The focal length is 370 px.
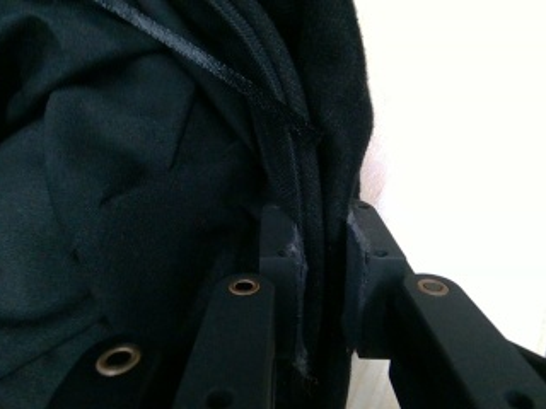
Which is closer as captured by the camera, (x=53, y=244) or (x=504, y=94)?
(x=53, y=244)

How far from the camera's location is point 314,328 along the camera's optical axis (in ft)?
0.286

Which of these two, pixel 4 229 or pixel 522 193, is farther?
pixel 522 193

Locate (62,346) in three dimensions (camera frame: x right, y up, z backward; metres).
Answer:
(-0.049, -0.033, -0.087)

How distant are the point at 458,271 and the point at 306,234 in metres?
0.066

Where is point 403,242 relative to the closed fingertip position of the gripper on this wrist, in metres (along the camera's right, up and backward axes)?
(0.030, -0.006, -0.010)

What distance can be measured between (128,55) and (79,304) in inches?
2.40

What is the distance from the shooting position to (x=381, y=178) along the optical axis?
0.410ft

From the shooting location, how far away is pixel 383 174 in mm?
125

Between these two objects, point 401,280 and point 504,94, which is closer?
point 401,280

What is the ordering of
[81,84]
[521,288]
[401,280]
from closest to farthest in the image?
[401,280] < [81,84] < [521,288]

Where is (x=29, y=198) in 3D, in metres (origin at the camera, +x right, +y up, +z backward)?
(-0.058, 0.001, -0.090)

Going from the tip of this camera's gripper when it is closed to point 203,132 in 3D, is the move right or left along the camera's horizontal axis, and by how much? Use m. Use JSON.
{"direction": "left", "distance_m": 0.031}

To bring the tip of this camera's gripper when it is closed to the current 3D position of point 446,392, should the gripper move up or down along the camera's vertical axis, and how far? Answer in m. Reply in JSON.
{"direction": "down", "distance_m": 0.020}

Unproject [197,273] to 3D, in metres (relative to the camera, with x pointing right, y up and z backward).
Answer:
(-0.019, -0.017, -0.092)

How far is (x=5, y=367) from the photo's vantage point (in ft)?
0.280

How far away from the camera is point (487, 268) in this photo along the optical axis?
0.118 m

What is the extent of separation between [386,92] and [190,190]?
0.078 metres

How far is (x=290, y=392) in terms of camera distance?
8.8 centimetres

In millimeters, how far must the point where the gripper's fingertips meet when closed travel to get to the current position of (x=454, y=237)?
48

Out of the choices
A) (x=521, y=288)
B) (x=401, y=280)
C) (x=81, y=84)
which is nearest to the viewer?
(x=401, y=280)

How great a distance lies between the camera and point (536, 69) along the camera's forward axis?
121 mm

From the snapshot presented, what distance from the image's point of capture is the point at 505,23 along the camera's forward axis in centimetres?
12.3

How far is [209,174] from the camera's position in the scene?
91 mm

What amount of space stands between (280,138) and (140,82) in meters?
0.040

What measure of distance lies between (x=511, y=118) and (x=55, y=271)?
0.142m

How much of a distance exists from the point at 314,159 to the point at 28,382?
0.084 m
